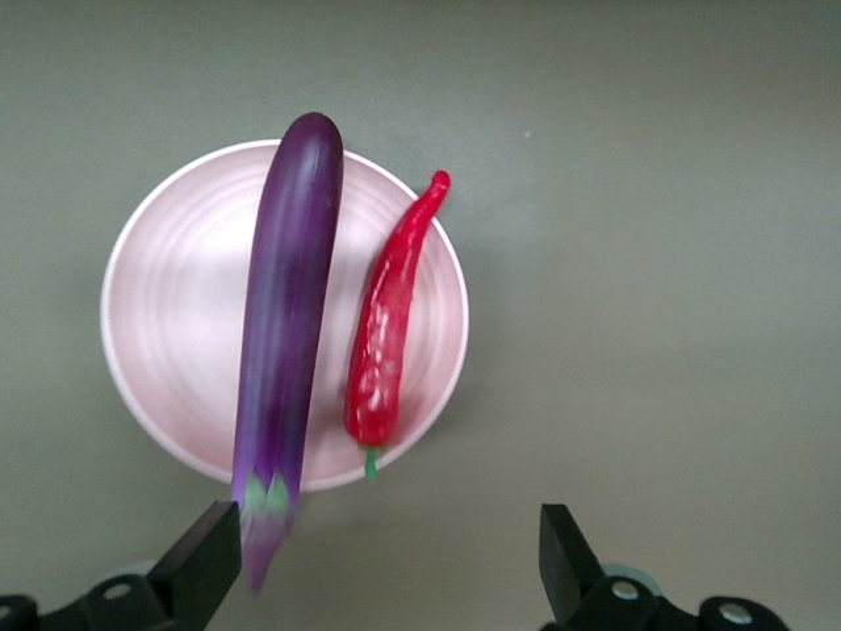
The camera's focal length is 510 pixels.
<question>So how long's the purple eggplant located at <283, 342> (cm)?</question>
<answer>24.5cm</answer>
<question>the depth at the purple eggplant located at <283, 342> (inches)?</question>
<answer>9.7in</answer>
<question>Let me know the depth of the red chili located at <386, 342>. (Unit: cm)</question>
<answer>27.9cm</answer>
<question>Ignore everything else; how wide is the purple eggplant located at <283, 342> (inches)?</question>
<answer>1.4in</answer>
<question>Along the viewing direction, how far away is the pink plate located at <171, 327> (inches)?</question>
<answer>11.3in</answer>
